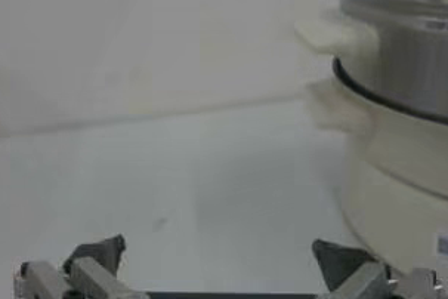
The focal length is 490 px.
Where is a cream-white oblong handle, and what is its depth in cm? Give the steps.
Pixel: (336, 110)
Edges: (323, 126), (351, 96)
Apparent size = sqrt((351 - 323)^2 + (126 - 96)^2) = 41 px
True size: about 3.2 cm
Distance = focal length * true size / apparent size = 490 * 3.2 / 41 = 38.2 cm
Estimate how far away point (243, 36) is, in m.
0.696
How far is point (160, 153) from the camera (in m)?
0.621
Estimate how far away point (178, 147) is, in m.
0.628
